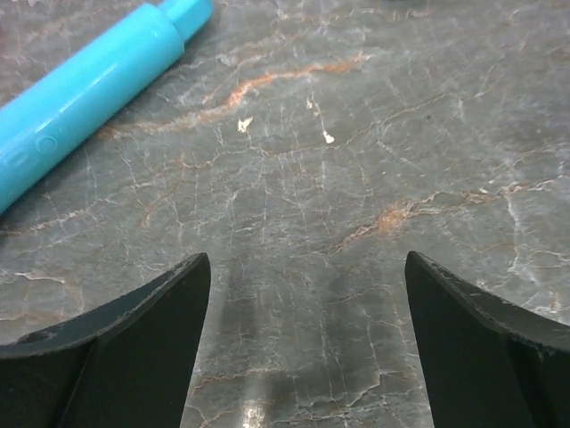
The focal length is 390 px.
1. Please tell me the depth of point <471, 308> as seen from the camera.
about 3.5 inches
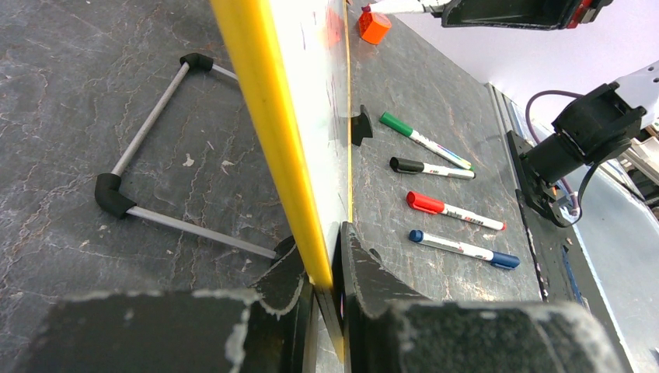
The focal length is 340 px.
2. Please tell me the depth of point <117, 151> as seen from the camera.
about 7.6 inches
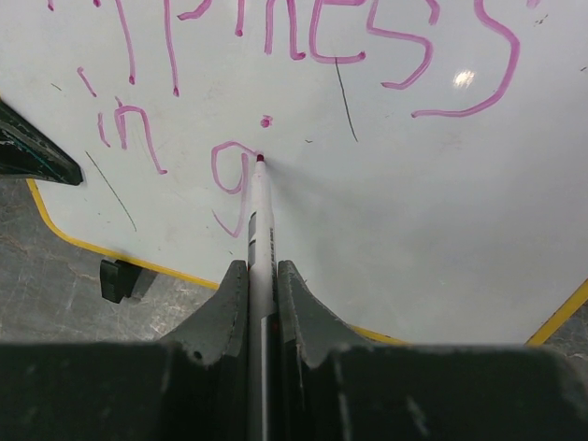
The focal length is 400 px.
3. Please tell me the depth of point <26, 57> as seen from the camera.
about 7.3 inches
